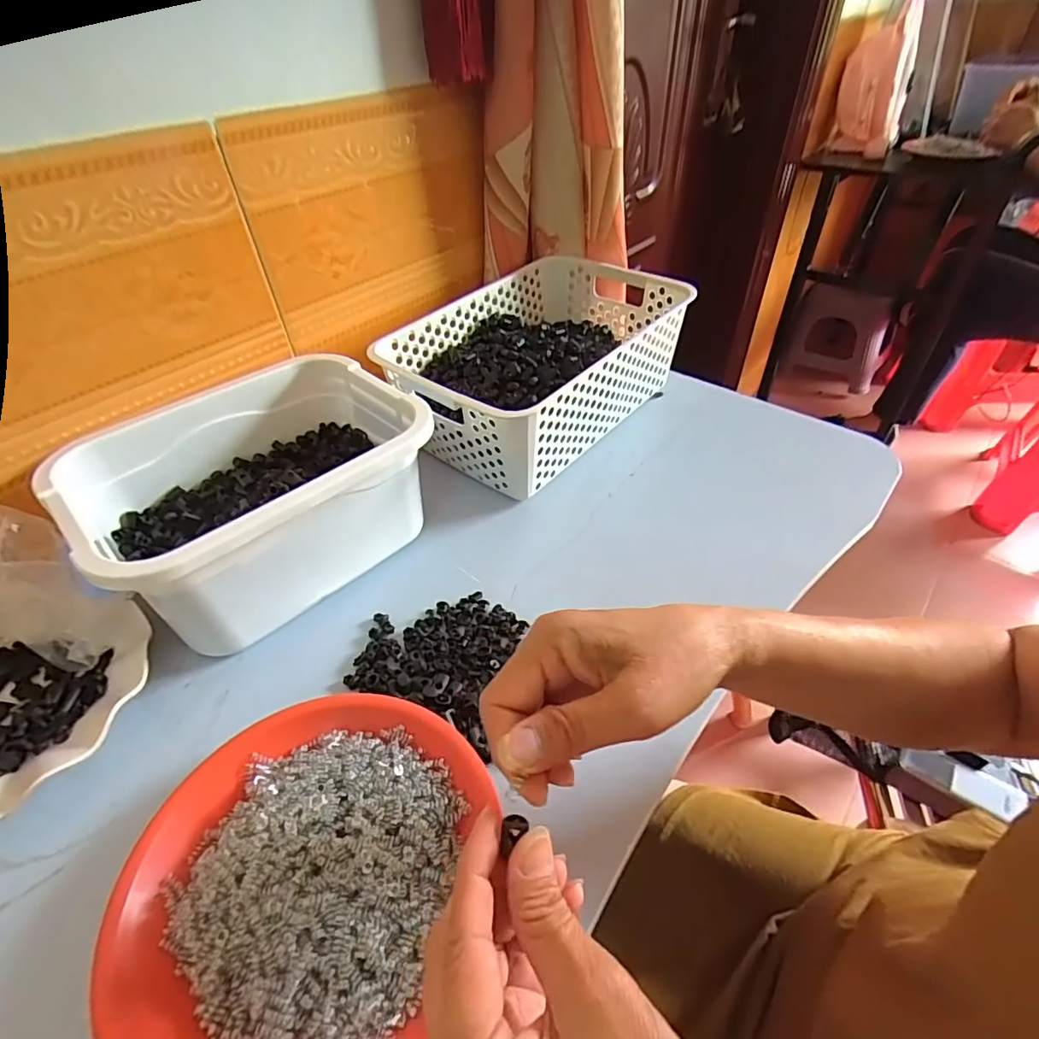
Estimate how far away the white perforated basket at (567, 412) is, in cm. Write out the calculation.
Edge pixels: (425, 450), (690, 284)
Real span ≈ 34.3 cm
Span in pixels = sqrt((690 - 425)^2 + (450 - 284)^2) = 313 px
Focal length ≈ 540 px
Depth = focal length * real span / span in pixels = 540 * 34.3 / 313 = 59.2 cm
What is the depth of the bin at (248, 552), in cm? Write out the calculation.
Edge pixels: (70, 558), (433, 417)
Real span ≈ 32.5 cm
Span in pixels = sqrt((433 - 70)^2 + (558 - 417)^2) = 389 px
Depth = focal length * real span / span in pixels = 540 * 32.5 / 389 = 45.1 cm
